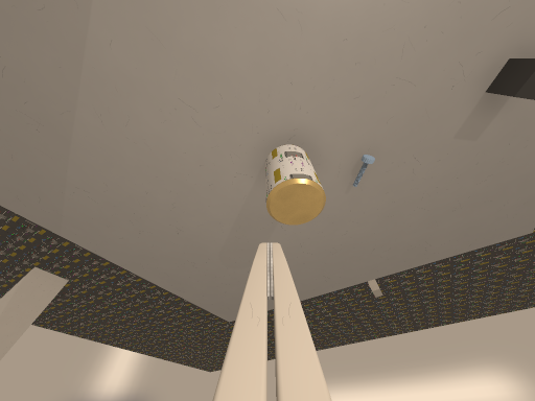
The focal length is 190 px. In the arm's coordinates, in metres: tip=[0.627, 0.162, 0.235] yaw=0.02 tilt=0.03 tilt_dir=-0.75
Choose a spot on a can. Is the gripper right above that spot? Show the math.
Can: pixel (293, 186)
Where the gripper would land: (265, 142)
Gap right in the image ≈ 0.030 m
Gap up in the image ≈ -0.011 m
Image right, in the arm's axes = (cos(yaw), sin(yaw)) = (cos(0.02), sin(0.02)) = (1.000, 0.020)
Image up, in the arm's axes = (-sin(yaw), cos(yaw)) = (-0.020, 1.000)
Move = gap right * image right + gap up * image up = 0.030 * (1.000, 0.020) + (-0.011) * (-0.020, 1.000) = (0.030, -0.010) m
Target = tip + move = (0.627, 0.162) + (0.030, -0.010) = (0.657, 0.152) m
Length of the move = sqrt(0.030^2 + (-0.010)^2) = 0.032 m
Lined up (within 0.02 m)? 0.032 >= 0.02, so no
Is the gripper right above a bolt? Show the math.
Bolt: pixel (367, 161)
Where the gripper would land: (265, 142)
Gap right in the image ≈ 0.161 m
Gap up in the image ≈ -0.028 m
Image right, in the arm's axes = (cos(yaw), sin(yaw)) = (cos(0.02), sin(0.02)) = (1.000, 0.020)
Image up, in the arm's axes = (-sin(yaw), cos(yaw)) = (-0.020, 1.000)
Move = gap right * image right + gap up * image up = 0.161 * (1.000, 0.020) + (-0.028) * (-0.020, 1.000) = (0.162, -0.025) m
Target = tip + move = (0.627, 0.162) + (0.162, -0.025) = (0.789, 0.137) m
Length of the move = sqrt(0.162^2 + (-0.025)^2) = 0.164 m
Lined up (within 0.02 m)? 0.164 >= 0.02, so no
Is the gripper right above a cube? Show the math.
Cube: pixel (515, 79)
Where the gripper would land: (265, 142)
Gap right in the image ≈ 0.306 m
Gap up in the image ≈ 0.080 m
Image right, in the arm's axes = (cos(yaw), sin(yaw)) = (cos(0.02), sin(0.02)) = (1.000, 0.020)
Image up, in the arm's axes = (-sin(yaw), cos(yaw)) = (-0.020, 1.000)
Move = gap right * image right + gap up * image up = 0.306 * (1.000, 0.020) + 0.080 * (-0.020, 1.000) = (0.304, 0.086) m
Target = tip + move = (0.627, 0.162) + (0.304, 0.086) = (0.931, 0.248) m
Length of the move = sqrt(0.304^2 + 0.086^2) = 0.316 m
Lined up (within 0.02 m)? 0.316 >= 0.02, so no
